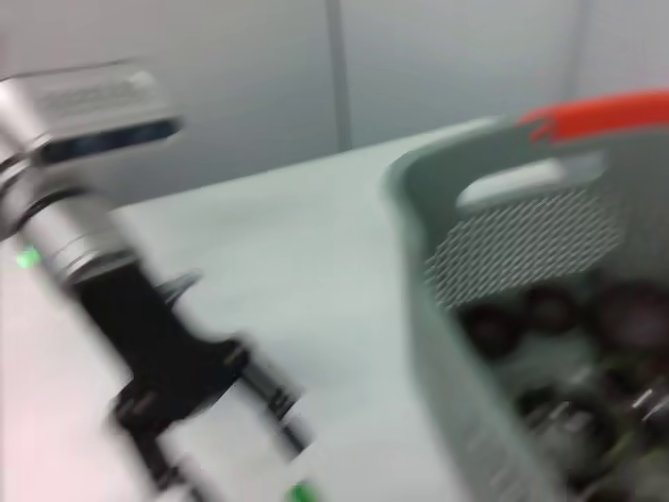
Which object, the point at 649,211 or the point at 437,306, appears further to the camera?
the point at 649,211

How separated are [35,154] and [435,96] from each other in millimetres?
601

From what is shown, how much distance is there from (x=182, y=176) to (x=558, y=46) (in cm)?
51.4

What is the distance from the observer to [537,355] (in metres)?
0.512

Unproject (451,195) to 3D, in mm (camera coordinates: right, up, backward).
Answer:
(78, 43, -448)

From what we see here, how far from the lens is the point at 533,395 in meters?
0.477

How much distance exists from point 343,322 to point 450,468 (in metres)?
0.155

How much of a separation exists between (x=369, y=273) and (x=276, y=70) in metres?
0.308

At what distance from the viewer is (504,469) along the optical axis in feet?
1.093

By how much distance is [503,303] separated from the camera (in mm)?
536

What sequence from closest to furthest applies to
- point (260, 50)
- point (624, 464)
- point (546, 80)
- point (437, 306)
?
point (437, 306) → point (624, 464) → point (260, 50) → point (546, 80)

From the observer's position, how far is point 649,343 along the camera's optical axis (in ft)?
1.592

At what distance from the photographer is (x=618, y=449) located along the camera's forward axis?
44.0 cm

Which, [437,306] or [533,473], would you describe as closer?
[533,473]

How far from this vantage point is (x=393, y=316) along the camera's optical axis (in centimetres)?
54.7

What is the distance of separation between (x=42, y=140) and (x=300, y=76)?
486 mm

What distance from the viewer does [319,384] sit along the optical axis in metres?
0.502

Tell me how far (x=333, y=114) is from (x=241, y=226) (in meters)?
0.246

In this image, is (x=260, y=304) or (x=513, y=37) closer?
(x=260, y=304)

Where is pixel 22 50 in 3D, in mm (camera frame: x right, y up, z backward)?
(-330, 212, -662)

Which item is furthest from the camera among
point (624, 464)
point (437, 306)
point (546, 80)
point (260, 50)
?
point (546, 80)

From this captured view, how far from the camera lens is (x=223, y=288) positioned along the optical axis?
58.6 centimetres

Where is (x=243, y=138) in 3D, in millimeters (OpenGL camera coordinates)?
(-124, 148, -806)
